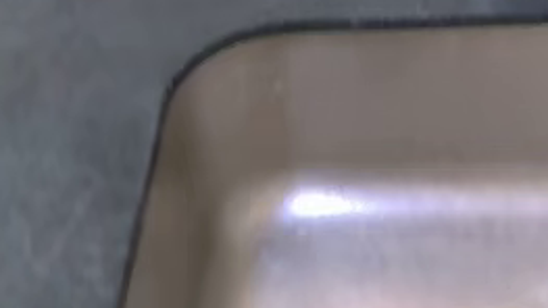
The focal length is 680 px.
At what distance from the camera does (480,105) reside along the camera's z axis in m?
0.45

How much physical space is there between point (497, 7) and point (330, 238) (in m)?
0.18

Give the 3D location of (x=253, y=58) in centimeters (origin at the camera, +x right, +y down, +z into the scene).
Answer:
(-1.4, -6.0, 42.8)

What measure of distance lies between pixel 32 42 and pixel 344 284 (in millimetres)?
253

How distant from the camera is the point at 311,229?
0.45 metres

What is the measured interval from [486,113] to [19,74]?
0.992 feet

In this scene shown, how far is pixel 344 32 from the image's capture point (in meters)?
0.42

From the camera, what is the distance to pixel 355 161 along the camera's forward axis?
47.8cm

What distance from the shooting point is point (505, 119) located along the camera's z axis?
454mm

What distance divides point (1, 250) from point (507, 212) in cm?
30.7

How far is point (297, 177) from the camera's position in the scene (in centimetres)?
47.4

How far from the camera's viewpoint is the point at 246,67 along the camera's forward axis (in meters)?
0.43

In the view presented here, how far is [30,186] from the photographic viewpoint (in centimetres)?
36.6

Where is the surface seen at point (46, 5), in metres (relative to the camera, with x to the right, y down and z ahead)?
(-0.156, -0.103, 0.458)
